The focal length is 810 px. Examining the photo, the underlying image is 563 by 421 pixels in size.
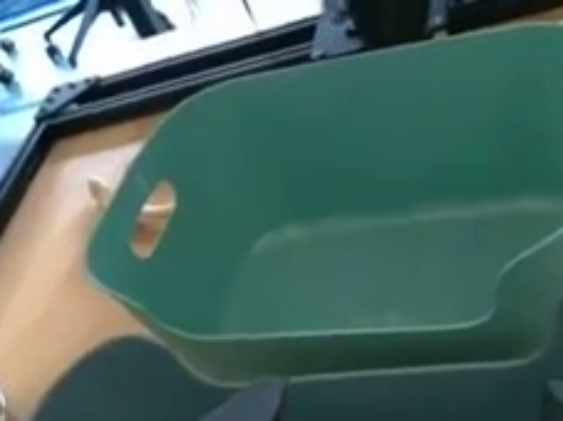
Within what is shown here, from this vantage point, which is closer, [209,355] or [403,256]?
[209,355]

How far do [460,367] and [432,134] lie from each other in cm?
22.4

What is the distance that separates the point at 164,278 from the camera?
493 mm

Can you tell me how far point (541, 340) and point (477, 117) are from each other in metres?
0.21

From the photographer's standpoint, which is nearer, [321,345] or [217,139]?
[321,345]

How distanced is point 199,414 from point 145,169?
6.37 inches

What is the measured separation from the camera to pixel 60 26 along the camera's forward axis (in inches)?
146.51

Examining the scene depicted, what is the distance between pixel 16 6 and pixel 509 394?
3958 millimetres

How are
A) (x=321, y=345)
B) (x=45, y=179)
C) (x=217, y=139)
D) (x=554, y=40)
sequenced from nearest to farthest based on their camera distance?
(x=321, y=345), (x=554, y=40), (x=217, y=139), (x=45, y=179)

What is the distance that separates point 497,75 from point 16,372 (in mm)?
398

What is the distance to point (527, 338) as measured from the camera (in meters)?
0.35

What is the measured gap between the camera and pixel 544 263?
0.34 metres

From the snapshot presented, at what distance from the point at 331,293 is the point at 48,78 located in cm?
325.3

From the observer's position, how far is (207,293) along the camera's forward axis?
52.9cm

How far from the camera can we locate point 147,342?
39.3cm

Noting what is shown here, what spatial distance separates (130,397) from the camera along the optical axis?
398 mm

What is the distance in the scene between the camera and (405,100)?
523 mm

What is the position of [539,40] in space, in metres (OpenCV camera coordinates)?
(0.152, -0.099, 0.471)

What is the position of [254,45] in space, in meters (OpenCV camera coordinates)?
(-0.026, -0.165, 0.833)

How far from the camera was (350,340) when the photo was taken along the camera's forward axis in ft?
1.19

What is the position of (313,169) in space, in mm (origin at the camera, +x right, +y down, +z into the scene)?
(24, -28, 569)

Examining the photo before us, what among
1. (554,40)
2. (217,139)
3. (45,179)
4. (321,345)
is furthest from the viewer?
(45,179)
